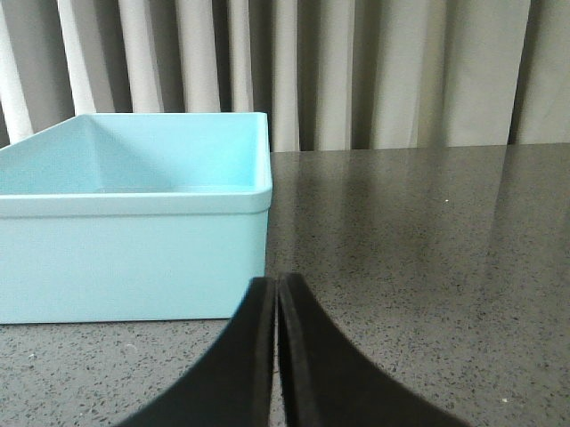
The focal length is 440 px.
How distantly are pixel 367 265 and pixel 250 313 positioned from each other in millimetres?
316

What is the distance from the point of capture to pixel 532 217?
0.49 metres

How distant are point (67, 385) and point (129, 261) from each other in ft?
0.26

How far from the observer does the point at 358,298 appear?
34.6cm

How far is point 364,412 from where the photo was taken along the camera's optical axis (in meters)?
0.06

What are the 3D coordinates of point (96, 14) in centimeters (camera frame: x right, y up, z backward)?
(-29.9, 28.4, -69.8)

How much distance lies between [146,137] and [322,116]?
31.1 cm

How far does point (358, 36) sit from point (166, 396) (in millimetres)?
731

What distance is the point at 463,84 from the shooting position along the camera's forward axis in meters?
0.75

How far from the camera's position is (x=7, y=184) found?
0.39m

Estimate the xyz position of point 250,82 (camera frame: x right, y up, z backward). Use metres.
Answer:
(-0.058, 0.186, -0.727)

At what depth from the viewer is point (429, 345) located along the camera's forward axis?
29.4 centimetres

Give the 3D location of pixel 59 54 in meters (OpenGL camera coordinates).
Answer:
(-0.381, 0.234, -0.741)

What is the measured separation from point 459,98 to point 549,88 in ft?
0.50

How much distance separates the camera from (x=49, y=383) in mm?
264

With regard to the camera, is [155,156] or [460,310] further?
[155,156]

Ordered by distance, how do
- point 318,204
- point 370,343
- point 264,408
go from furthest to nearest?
point 318,204
point 370,343
point 264,408

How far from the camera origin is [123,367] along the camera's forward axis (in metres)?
0.28

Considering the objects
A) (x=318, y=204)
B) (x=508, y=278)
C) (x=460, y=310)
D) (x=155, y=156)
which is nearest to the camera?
(x=460, y=310)

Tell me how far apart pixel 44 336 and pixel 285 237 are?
0.23m

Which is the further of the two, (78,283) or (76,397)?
(78,283)

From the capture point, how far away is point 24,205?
0.27 meters

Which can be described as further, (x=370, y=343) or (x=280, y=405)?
(x=370, y=343)
